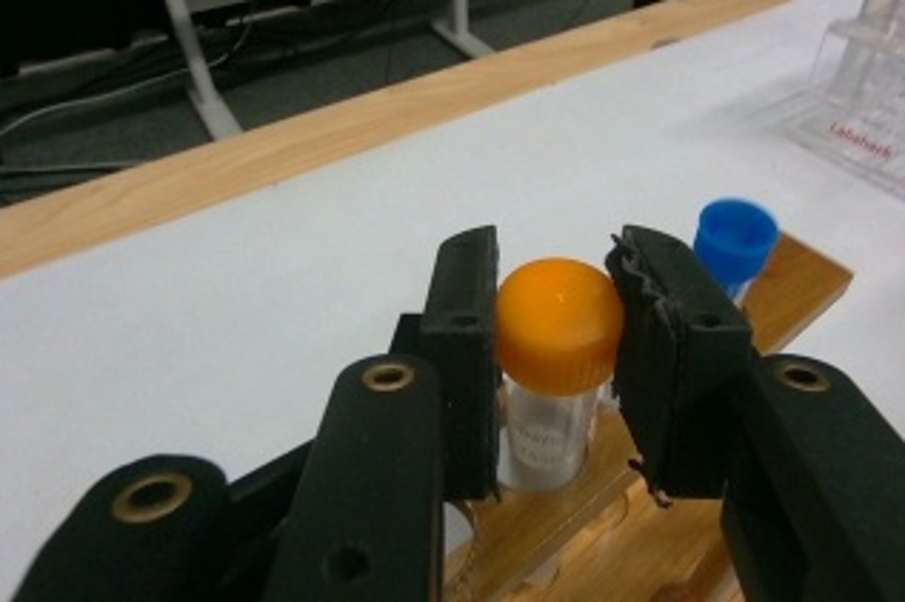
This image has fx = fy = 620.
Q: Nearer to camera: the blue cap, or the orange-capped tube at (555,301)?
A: orange-capped tube
